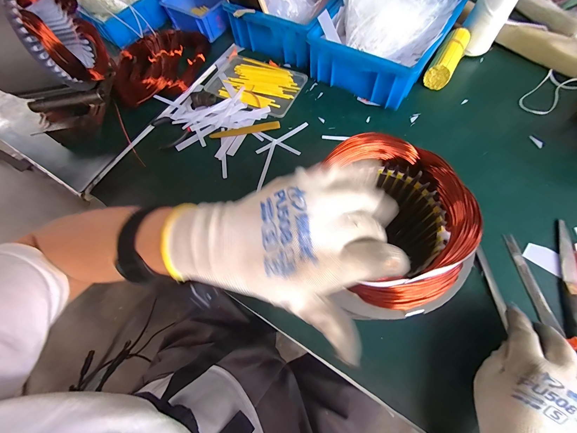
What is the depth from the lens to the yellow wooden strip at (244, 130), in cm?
45.1
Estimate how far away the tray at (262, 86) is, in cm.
49.1
